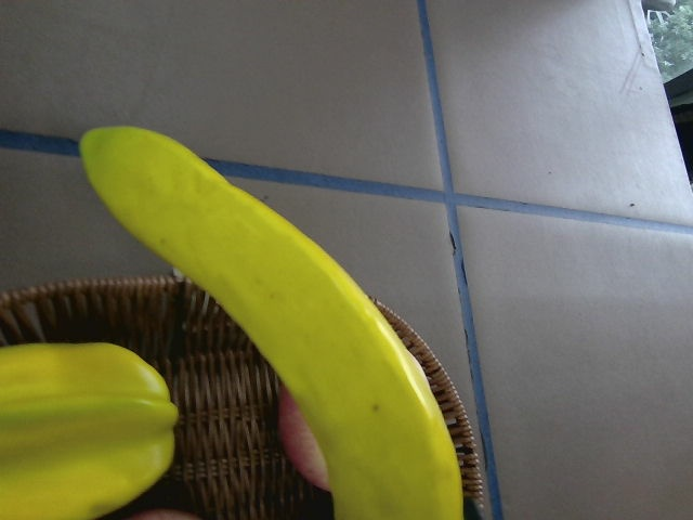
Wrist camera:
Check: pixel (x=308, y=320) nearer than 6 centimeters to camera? no
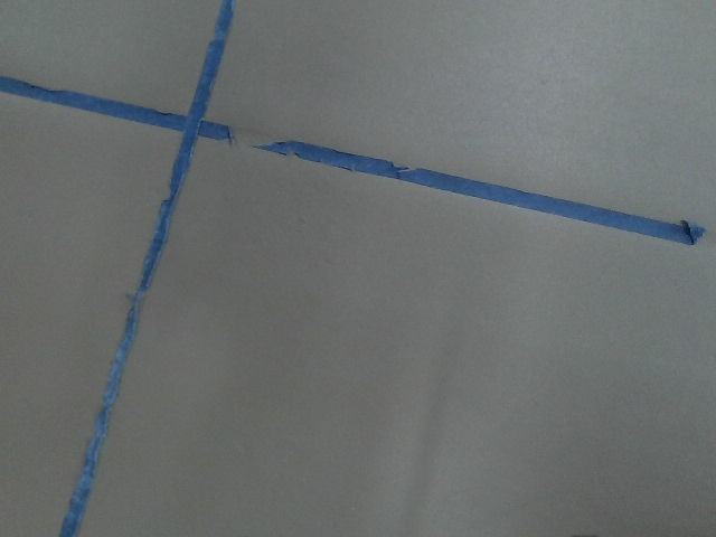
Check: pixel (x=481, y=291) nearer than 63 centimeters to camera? yes
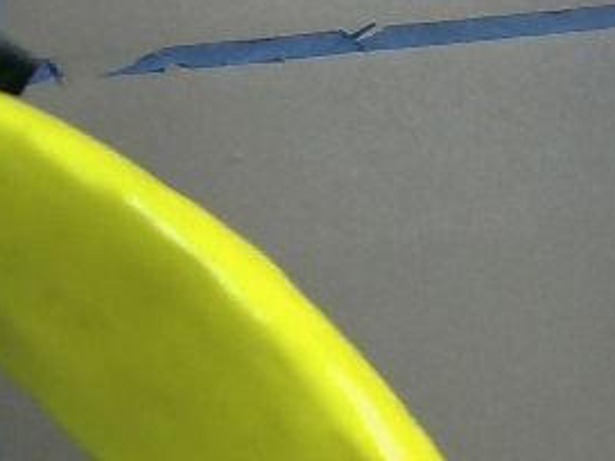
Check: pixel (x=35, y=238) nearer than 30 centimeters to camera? yes
